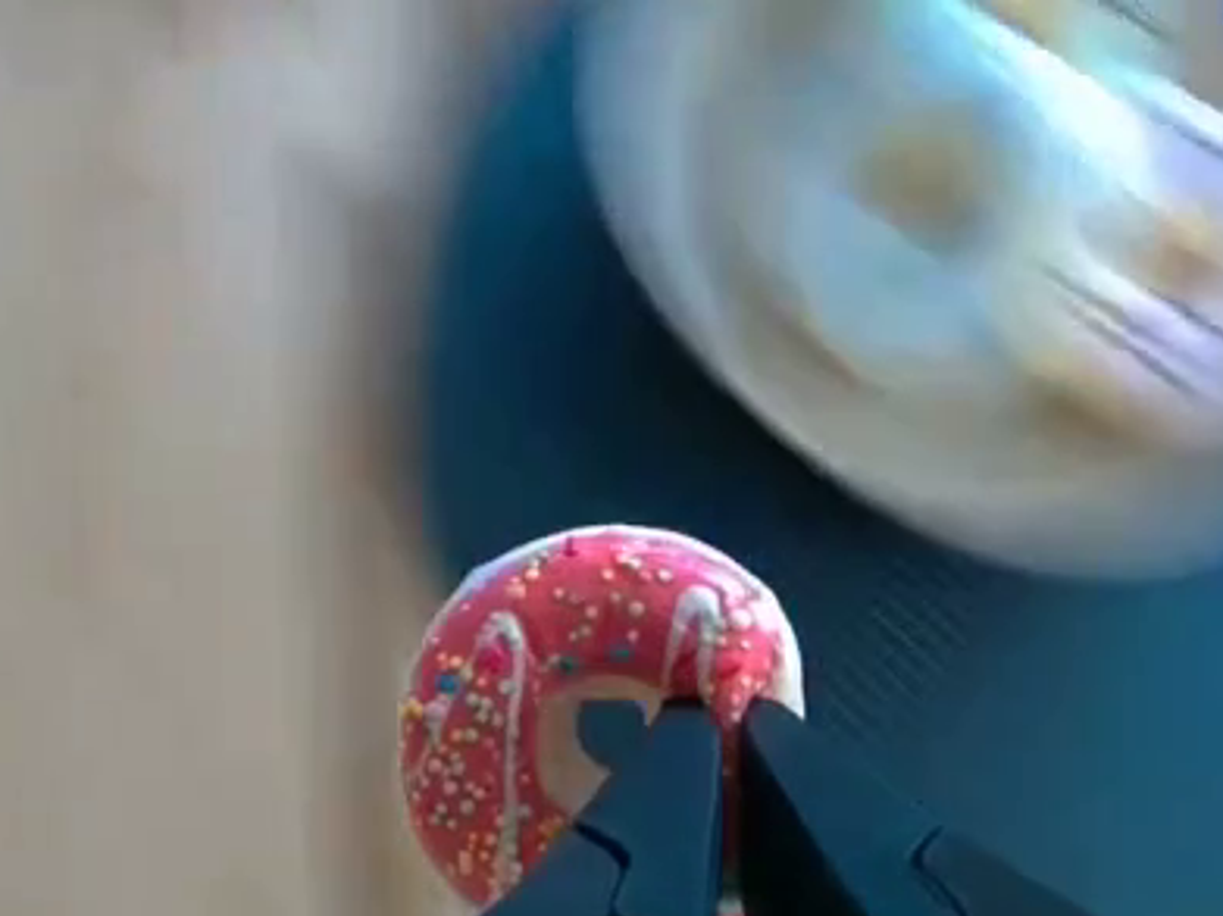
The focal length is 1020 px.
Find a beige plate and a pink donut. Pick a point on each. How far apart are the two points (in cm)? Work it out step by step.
Beige plate: pixel (1105, 511), depth: about 24.7 cm
Pink donut: pixel (605, 608), depth: about 11.1 cm
Offset in the image plane: about 11.9 cm
Depth offset = 24.7 - 11.1 = 13.6 cm
Distance = sqrt(offset in the image plane^2 + depth offset^2) = sqrt(11.9^2 + 13.6^2) = 18.1 cm
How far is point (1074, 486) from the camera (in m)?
0.248
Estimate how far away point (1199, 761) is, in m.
0.248
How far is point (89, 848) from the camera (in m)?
0.205
